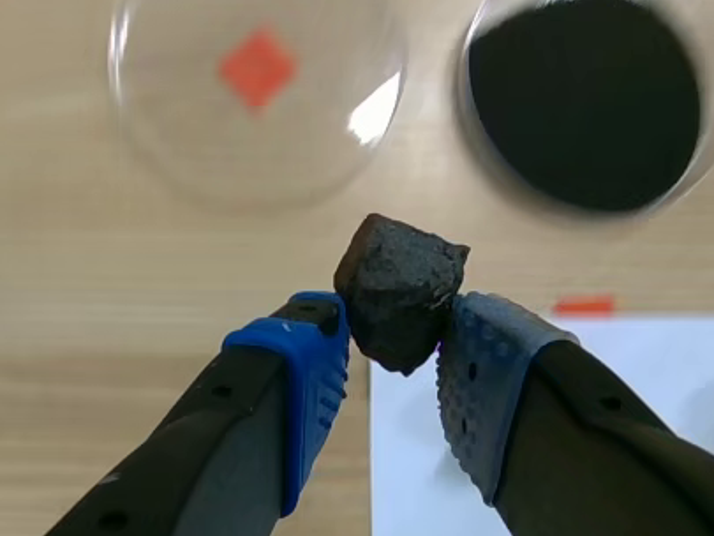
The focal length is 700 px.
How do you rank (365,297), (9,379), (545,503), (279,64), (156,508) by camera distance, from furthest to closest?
(279,64)
(9,379)
(365,297)
(545,503)
(156,508)

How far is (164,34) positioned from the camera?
0.210m

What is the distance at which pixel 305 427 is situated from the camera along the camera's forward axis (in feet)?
0.410

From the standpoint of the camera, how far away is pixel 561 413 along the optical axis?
10.7cm

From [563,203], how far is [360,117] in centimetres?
6.7

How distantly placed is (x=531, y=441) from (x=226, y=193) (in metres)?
0.125

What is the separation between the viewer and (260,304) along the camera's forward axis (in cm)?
20.6

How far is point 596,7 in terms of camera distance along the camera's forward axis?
0.228m

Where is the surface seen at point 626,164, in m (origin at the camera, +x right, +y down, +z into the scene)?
(0.083, -0.032, 0.222)

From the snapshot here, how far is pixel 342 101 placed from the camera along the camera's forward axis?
0.708 ft

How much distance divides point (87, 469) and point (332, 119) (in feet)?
0.419

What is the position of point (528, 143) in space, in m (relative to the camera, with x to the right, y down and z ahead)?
(0.052, -0.038, 0.219)

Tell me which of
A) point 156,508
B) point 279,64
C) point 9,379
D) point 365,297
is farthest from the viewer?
point 279,64

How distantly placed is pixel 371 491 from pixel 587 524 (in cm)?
11.3

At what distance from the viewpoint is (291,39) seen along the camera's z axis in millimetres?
216

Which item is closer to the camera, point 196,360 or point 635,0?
point 196,360

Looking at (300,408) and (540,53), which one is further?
(540,53)

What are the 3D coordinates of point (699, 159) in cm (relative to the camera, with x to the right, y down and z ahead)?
(10.9, -3.4, 23.1)

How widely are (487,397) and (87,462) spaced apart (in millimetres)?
127

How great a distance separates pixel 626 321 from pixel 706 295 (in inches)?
1.11

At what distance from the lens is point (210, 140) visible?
0.209 m

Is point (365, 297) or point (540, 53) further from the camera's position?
point (540, 53)

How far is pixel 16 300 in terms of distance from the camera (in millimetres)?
197
